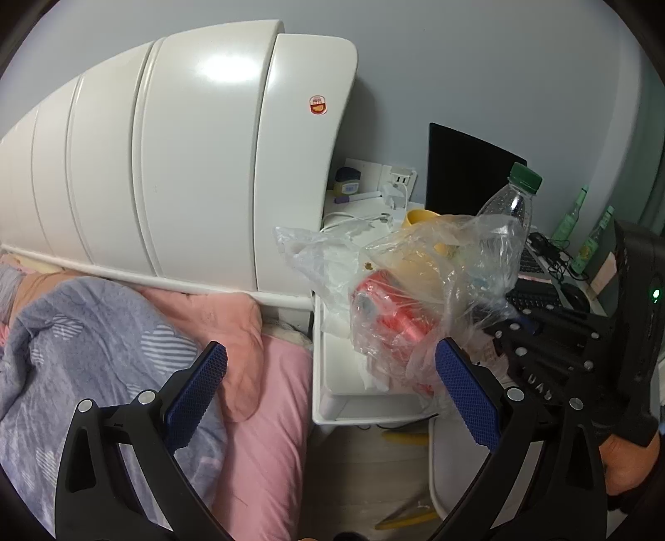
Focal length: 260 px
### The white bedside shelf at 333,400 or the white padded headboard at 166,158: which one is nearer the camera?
The white bedside shelf.

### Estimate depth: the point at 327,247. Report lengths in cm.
40.1 cm.

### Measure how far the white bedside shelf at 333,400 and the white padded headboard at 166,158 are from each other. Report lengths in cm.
45.9 cm.

